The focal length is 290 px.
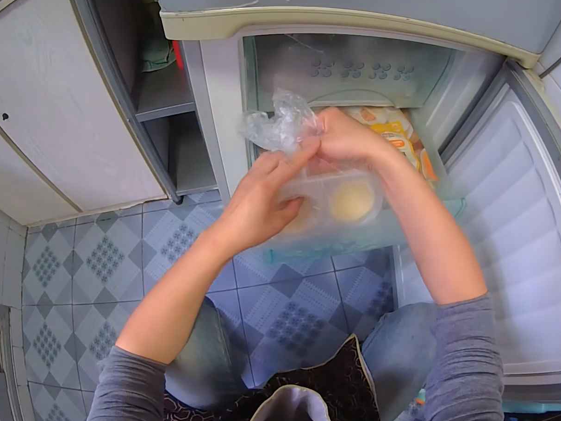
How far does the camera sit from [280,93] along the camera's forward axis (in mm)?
343

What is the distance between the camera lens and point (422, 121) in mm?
527

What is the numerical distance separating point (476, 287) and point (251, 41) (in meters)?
0.429

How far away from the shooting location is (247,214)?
310 millimetres

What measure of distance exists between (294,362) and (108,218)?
76.2cm

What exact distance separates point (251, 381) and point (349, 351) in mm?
355

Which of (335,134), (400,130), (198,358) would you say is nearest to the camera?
(335,134)

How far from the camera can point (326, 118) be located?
1.067 feet

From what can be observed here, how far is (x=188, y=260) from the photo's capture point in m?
0.315

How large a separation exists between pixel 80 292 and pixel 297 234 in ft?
2.651

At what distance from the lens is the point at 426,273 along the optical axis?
29.2 centimetres

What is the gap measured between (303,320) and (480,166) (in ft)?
1.987

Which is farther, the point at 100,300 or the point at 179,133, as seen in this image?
the point at 179,133

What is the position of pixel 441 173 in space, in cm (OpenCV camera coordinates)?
(31.7, -7.4, 49.3)

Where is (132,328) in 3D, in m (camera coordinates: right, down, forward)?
(-0.182, 0.143, 0.291)

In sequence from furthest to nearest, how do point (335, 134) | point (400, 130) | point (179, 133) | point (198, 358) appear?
point (179, 133)
point (400, 130)
point (198, 358)
point (335, 134)

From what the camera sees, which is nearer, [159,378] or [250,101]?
[159,378]

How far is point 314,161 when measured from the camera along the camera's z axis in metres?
0.356

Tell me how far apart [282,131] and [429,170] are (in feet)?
1.029

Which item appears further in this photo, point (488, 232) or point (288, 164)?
point (488, 232)

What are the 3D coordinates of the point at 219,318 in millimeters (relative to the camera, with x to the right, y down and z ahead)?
(-96, 167, 412)

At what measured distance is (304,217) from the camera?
0.372 m

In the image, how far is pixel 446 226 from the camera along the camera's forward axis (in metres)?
0.270
